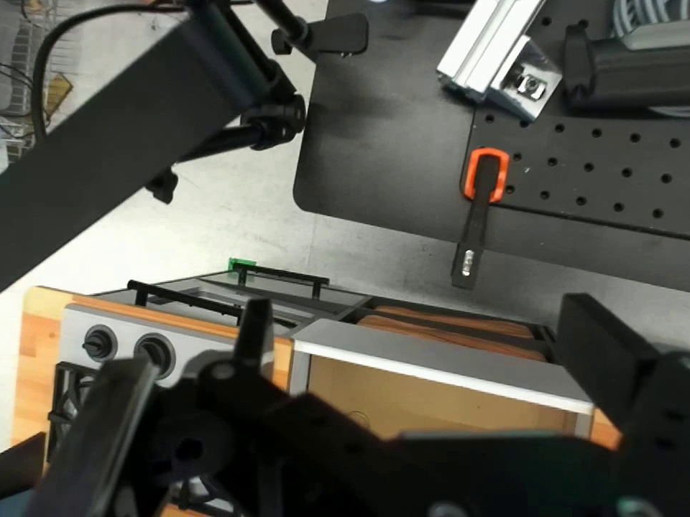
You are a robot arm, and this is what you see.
**Question:** How far is the point at column 265, row 235 from where the picture was taken in cm?
**Answer:** roughly 128 centimeters

**Question:** Which sits further from the lens, the point at column 159, row 72 or the point at column 195, row 166?
**Answer:** the point at column 195, row 166

**Question:** Measure the straight-line distance from the point at column 331, row 88 to the point at column 64, row 87. Measure in cm.
**Answer:** roughly 121 centimeters

**Question:** distance from the point at column 74, row 34 to the point at column 265, row 235 in cm?
**Answer:** roughly 75 centimeters

**Question:** What depth would a depth sensor at the camera report for the point at column 410, row 461 in cm?
**Answer:** roughly 8 centimeters

**Question:** Along the viewing direction, how far away is the point at column 74, row 34 in cm?
**Answer:** roughly 138 centimeters

**Question:** Guess how far the point at column 64, row 87 is from the lens. Measure in cm.
**Answer:** roughly 138 centimeters

